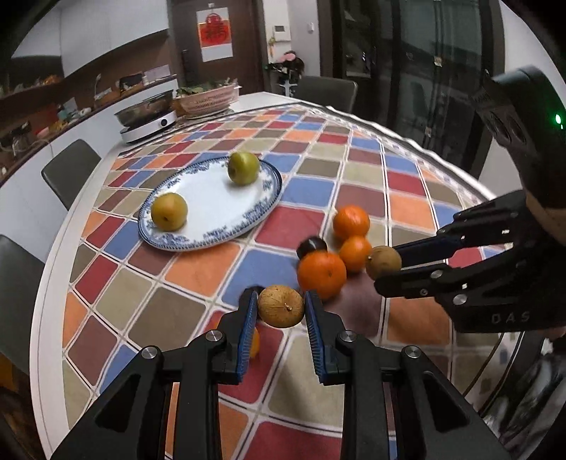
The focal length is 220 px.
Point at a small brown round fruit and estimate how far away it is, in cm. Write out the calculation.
Pixel: (279, 304)
Edge pixels: (281, 285), (281, 328)
Apparent span = 328 - 285 = 43 px
True span ≈ 2.5 cm
Depth = focal length * true span / apparent span = 220 * 2.5 / 43 = 12.8 cm
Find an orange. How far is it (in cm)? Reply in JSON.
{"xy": [350, 221], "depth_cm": 20.9}
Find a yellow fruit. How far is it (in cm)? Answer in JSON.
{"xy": [169, 211], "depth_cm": 23.4}
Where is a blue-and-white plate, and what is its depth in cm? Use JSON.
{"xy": [225, 210], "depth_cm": 28.0}
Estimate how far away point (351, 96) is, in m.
0.64
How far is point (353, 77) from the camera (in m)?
1.64
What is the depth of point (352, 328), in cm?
16.5
